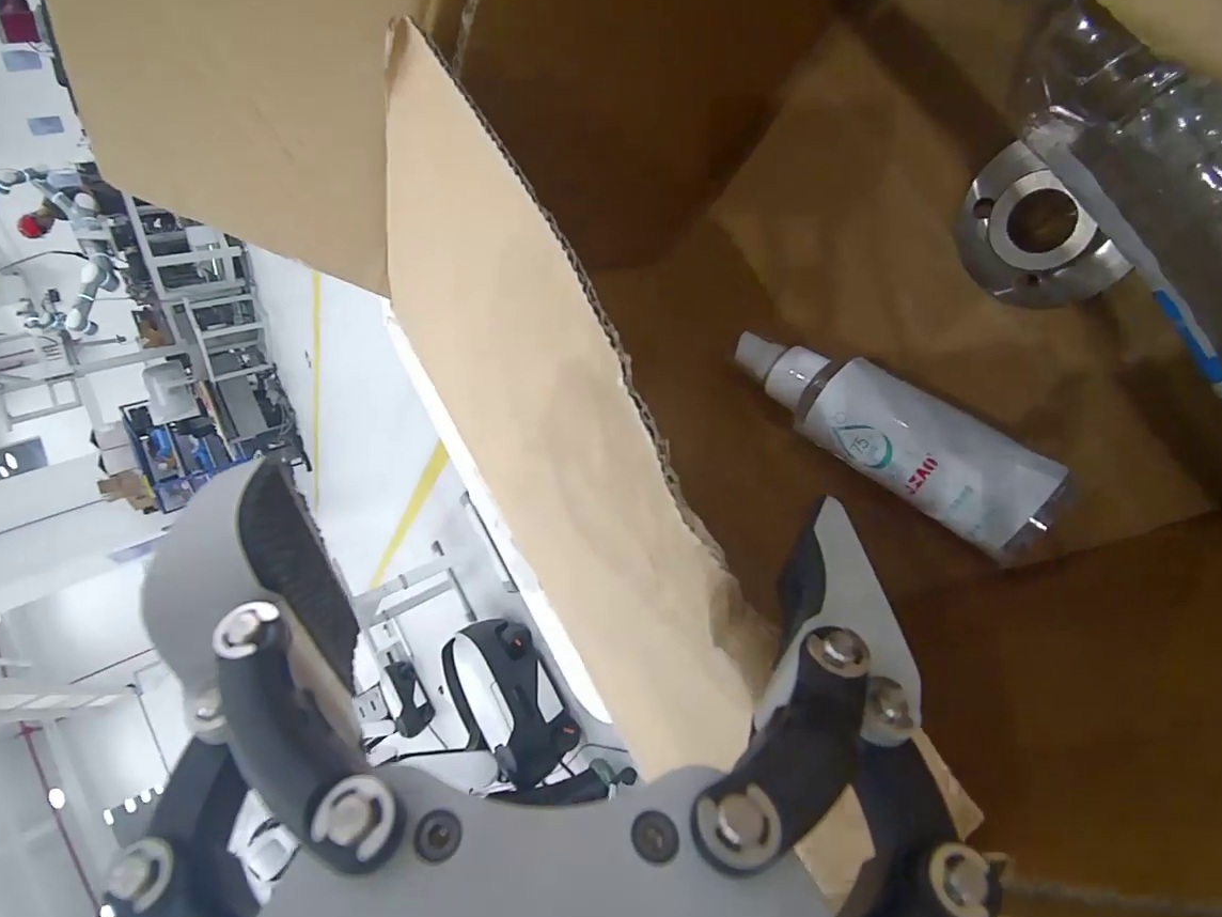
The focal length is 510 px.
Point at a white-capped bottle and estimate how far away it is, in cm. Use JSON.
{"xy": [958, 469], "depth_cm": 17.8}
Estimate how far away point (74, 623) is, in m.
5.826
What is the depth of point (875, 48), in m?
0.176
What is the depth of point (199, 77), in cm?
15.4
